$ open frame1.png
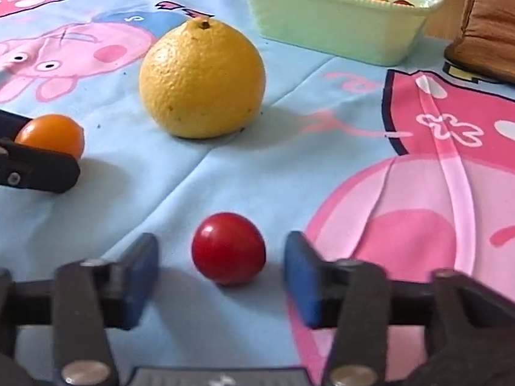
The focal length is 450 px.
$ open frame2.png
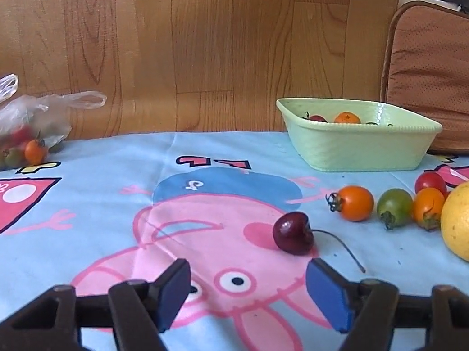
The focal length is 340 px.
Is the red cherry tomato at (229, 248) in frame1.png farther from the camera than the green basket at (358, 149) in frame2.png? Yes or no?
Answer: No
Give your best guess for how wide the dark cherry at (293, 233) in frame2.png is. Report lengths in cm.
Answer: Around 2.5 cm
